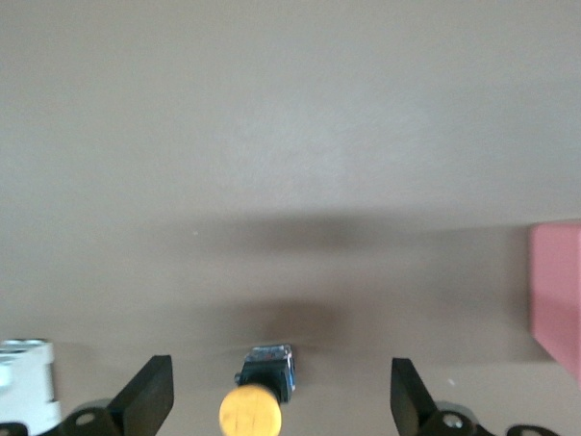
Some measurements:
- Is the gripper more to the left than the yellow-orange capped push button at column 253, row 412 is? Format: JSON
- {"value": false}
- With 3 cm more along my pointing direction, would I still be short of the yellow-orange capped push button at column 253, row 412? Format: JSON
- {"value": true}
